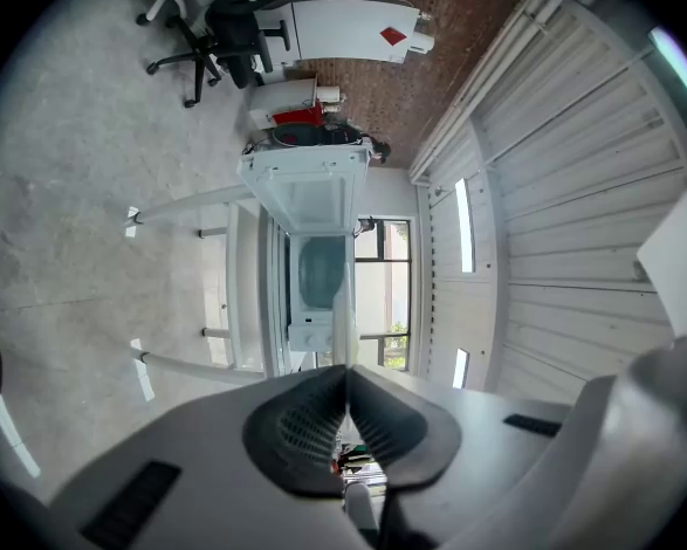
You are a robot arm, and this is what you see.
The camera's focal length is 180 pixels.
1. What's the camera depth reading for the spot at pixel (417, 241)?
around 3.22 metres
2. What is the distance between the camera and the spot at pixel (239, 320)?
around 0.55 metres
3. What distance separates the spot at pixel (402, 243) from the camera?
around 3.39 metres
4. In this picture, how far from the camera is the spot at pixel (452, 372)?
around 2.35 metres
